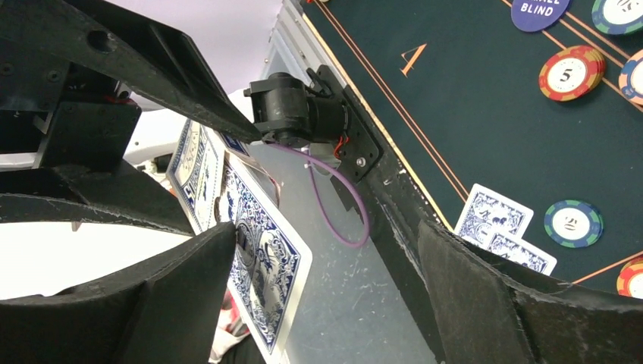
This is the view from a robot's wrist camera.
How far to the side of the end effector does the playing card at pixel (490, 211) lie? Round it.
Something like 0.17 m to the right.
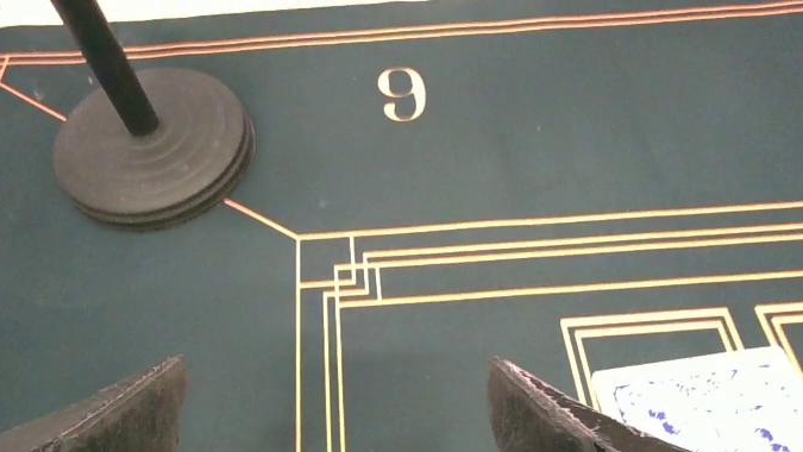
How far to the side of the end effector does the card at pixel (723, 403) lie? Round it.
Something like 0.16 m to the right.
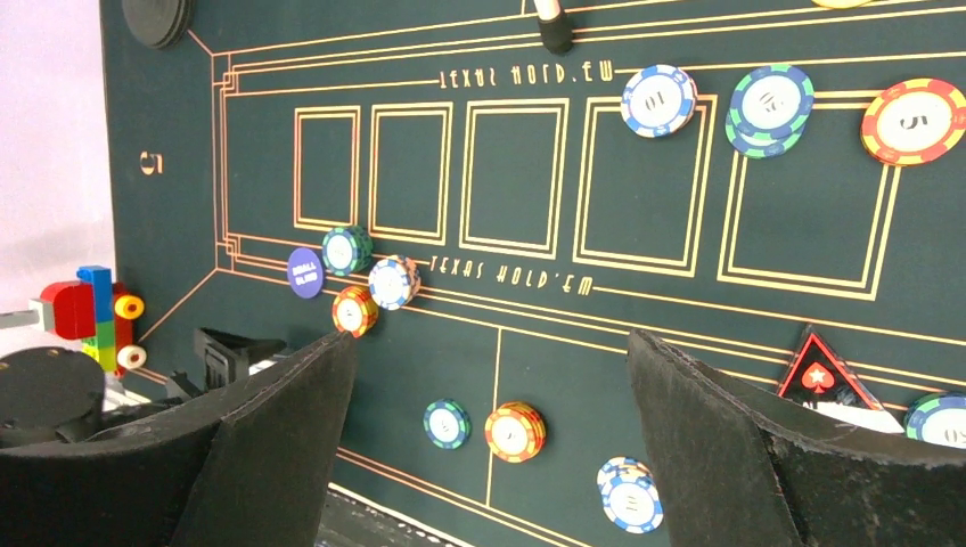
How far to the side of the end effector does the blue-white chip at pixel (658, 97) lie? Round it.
Something like 0.10 m to the right.
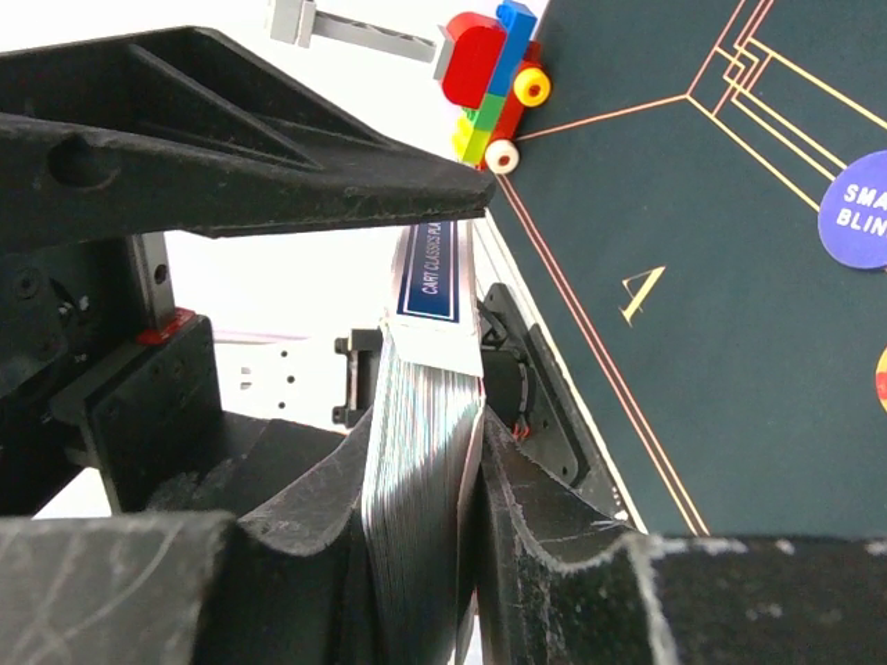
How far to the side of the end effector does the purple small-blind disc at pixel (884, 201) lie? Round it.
Something like 0.18 m to the right.
